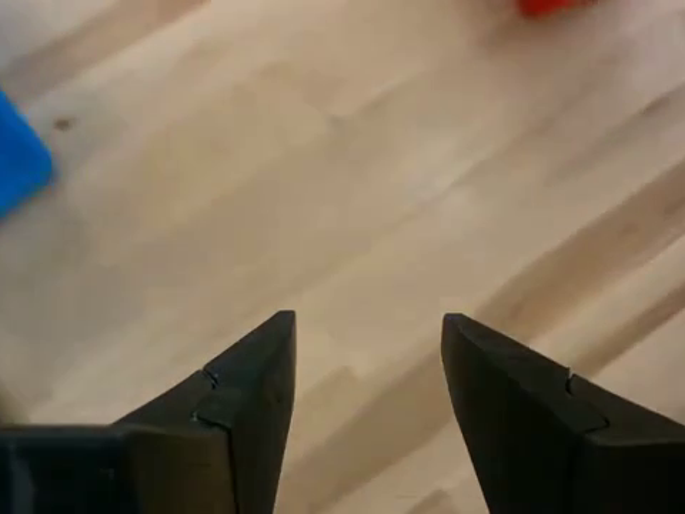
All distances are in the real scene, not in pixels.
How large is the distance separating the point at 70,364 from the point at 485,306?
0.24m

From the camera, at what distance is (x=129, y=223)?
0.25 m

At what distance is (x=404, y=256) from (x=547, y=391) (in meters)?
0.21

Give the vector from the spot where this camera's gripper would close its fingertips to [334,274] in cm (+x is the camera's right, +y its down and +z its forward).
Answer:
(-1.2, -1.0, 16.2)

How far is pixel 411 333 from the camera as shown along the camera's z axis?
0.28m

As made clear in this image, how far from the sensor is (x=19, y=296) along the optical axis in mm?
237

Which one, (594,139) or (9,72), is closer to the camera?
(9,72)

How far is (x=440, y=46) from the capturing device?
279 mm

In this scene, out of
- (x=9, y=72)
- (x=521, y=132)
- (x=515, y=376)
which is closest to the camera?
(x=515, y=376)

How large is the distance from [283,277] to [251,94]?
0.10 metres

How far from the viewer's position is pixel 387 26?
0.27 metres

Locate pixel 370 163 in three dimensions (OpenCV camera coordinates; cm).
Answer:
(1.6, -5.5, 27.3)

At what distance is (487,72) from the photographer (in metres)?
0.29

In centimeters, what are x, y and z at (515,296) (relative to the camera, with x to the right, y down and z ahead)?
(11.0, 2.5, 29.6)

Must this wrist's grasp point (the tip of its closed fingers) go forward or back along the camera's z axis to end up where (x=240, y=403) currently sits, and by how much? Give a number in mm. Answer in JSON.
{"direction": "back", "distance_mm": 45}

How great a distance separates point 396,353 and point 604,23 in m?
0.25

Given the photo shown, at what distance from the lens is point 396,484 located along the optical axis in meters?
0.28

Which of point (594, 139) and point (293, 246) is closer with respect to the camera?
point (293, 246)

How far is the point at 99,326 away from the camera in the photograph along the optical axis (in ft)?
0.81

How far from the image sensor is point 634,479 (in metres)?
0.05

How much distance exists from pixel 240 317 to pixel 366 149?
12.2 centimetres

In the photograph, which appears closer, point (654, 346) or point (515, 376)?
point (515, 376)

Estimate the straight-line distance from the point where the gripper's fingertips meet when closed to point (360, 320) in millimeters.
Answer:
167

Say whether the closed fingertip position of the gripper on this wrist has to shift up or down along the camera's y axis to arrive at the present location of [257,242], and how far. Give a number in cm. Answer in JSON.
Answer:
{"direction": "up", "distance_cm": 2.9}

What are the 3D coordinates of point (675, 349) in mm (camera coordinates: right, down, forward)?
(231, 64, 323)

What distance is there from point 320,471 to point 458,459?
8.9 centimetres

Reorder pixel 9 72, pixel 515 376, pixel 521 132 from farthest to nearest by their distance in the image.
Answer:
pixel 521 132, pixel 9 72, pixel 515 376
